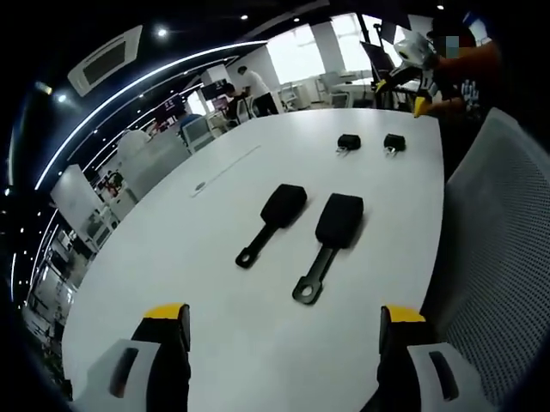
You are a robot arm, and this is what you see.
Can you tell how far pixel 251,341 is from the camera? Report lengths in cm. 16.9 cm
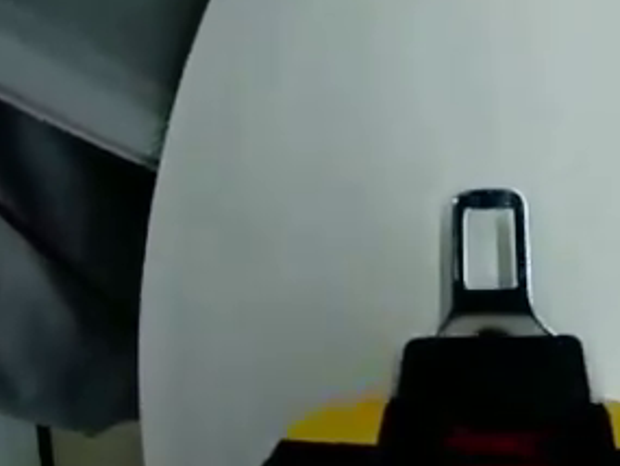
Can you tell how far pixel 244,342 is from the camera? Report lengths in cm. 15.2 cm
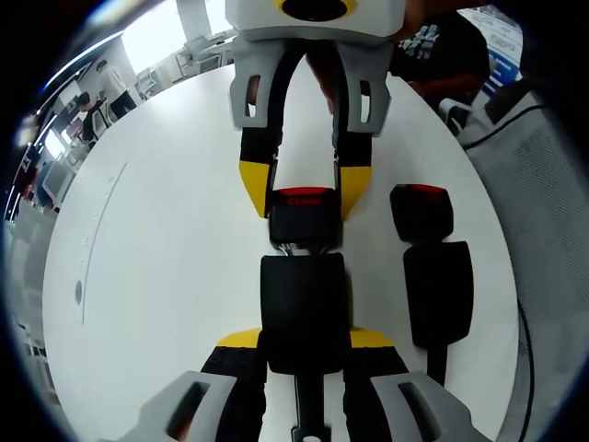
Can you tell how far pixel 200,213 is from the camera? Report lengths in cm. 16.5 cm
